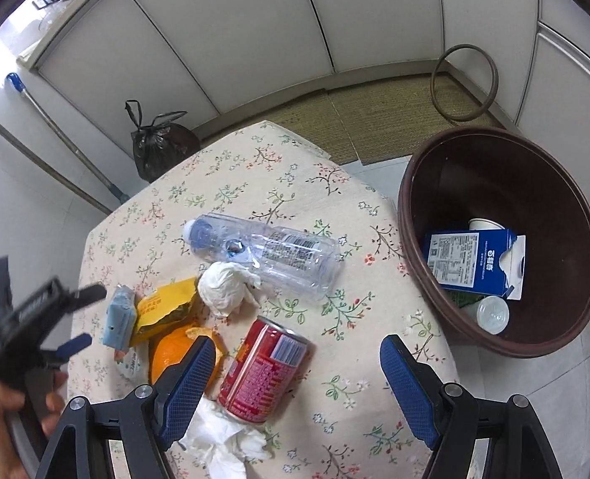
Does the camera see the surface at (312, 95) from a shorter distance than the surface at (193, 323)? Write 1 for yes and 0 for no. 0
Does the camera see the surface at (471, 238) from a shorter distance than the surface at (206, 325)? Write 1 for yes and 0 for no. 0
Does the camera see the surface at (192, 367) from a shorter distance than the surface at (168, 361)? Write 1 for yes and 0 for no. 1
Measure the surface at (192, 367) to the surface at (193, 323), straight line. 18.6 centimetres
What's the as-the-crow-flies distance from the surface at (312, 95) to the surface at (471, 238)? 70.7 centimetres
How far are the surface at (206, 325) and the surface at (168, 361) from each other? 6.4 centimetres
